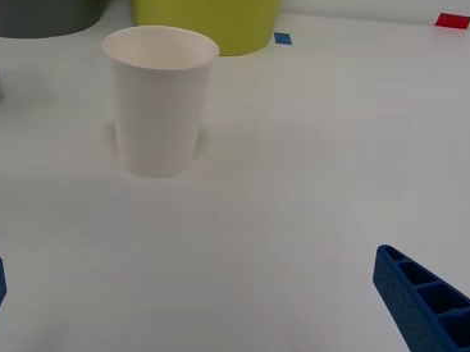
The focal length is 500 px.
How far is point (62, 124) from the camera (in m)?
0.381
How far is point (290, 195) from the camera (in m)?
0.327
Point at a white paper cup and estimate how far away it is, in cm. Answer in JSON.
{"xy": [159, 86], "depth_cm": 28.6}
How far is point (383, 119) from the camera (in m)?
0.429
